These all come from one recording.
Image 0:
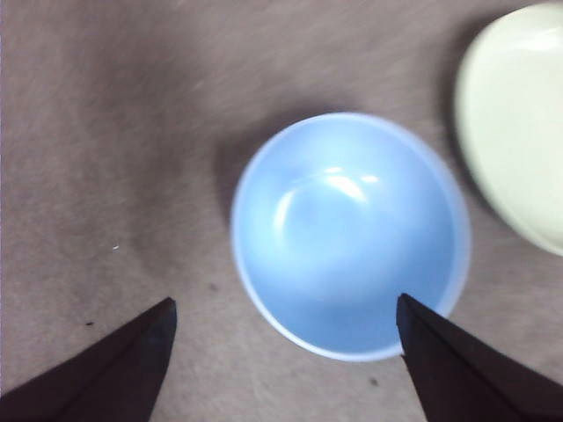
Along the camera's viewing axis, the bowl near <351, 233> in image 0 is 27.0 cm out.
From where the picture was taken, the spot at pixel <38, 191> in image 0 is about 24.0 cm away.
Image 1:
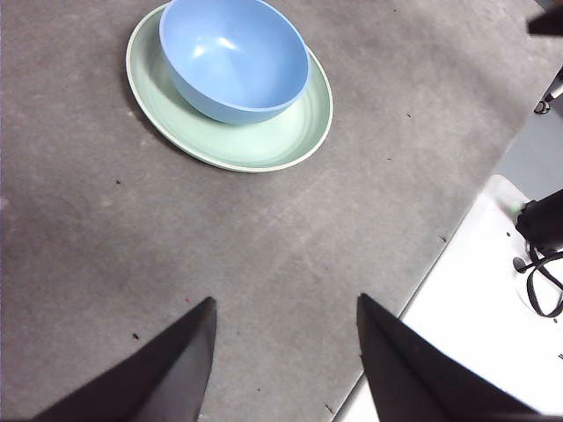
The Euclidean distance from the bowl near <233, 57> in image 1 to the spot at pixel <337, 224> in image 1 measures 20.3 cm.
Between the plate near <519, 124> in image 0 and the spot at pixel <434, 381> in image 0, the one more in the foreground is the spot at pixel <434, 381> in image 0.
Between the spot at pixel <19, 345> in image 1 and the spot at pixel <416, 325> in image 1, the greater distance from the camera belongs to the spot at pixel <416, 325> in image 1.
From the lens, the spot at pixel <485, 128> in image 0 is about 30.3 cm away.
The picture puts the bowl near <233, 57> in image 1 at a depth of 41.4 cm.
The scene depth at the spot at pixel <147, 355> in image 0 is 10.2 cm.
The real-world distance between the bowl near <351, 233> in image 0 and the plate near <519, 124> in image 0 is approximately 16.6 cm.
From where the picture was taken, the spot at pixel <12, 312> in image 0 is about 23.0 cm away.
